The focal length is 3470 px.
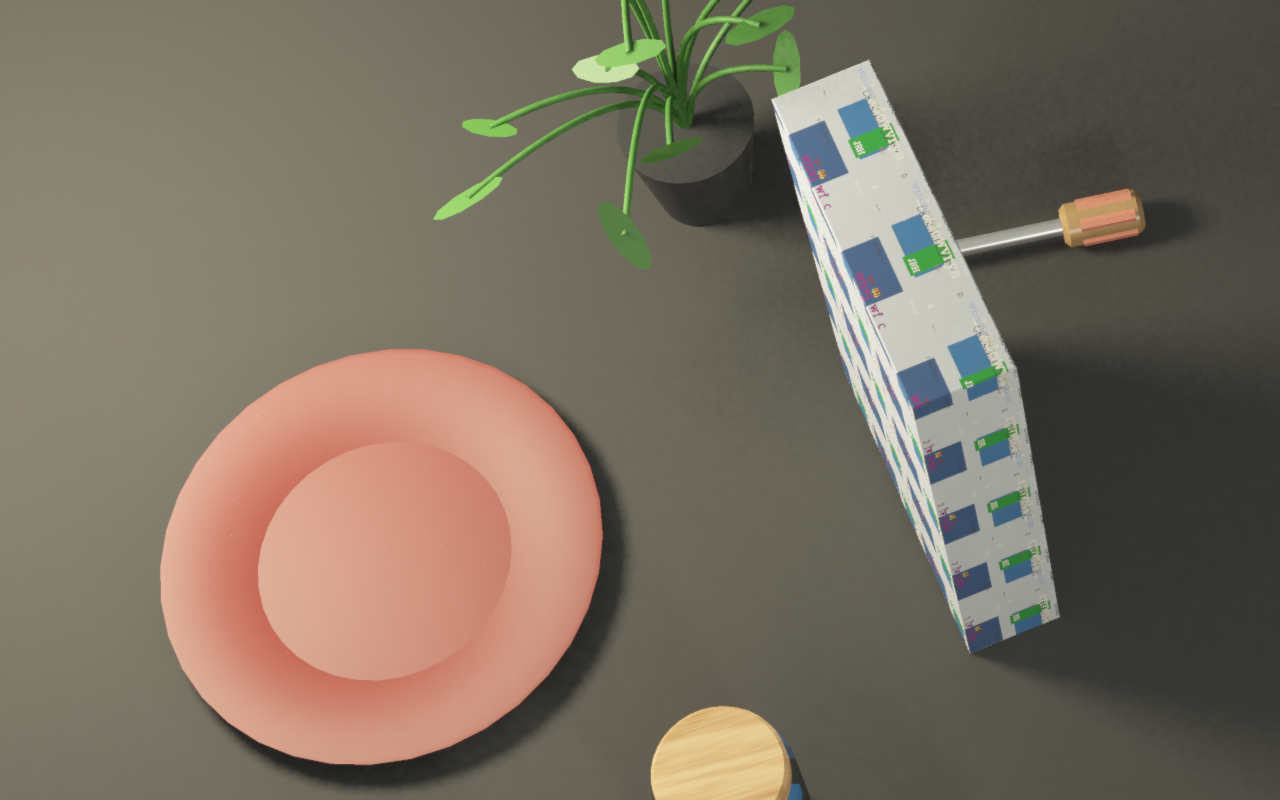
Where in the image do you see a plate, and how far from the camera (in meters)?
(381, 556), 1.981 meters

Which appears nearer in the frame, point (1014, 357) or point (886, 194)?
point (886, 194)

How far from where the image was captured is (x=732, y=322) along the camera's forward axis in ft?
6.61

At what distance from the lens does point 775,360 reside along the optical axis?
2.00 m

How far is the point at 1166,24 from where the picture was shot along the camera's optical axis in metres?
2.05

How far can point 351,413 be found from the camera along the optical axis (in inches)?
79.50

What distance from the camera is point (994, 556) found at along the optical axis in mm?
1800

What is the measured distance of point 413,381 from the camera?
6.623 feet

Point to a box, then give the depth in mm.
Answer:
(921,354), 1642 mm

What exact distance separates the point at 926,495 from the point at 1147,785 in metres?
0.22

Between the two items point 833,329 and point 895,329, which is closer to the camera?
point 895,329

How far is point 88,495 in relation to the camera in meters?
2.04

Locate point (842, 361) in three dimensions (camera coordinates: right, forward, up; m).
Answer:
(0.115, 1.969, 0.022)

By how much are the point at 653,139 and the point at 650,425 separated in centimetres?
16.5

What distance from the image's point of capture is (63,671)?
1.99 m

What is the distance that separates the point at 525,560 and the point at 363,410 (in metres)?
0.14

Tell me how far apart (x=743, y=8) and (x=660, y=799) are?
1.545ft

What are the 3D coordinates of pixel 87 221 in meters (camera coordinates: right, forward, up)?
(-0.339, 2.124, 0.109)
